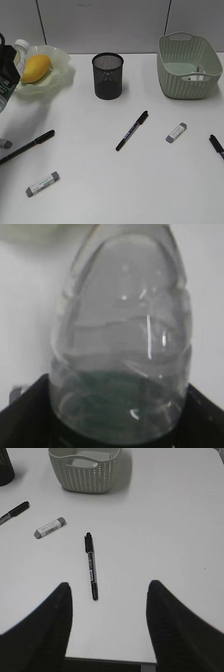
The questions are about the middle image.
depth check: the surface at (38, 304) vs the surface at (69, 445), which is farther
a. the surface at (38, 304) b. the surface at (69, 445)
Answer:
a. the surface at (38, 304)
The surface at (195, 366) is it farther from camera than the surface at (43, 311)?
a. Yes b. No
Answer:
a. Yes
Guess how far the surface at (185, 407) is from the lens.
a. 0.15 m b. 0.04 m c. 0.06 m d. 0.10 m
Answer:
d. 0.10 m
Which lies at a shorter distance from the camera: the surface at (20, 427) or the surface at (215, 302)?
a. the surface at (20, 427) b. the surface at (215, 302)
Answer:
a. the surface at (20, 427)
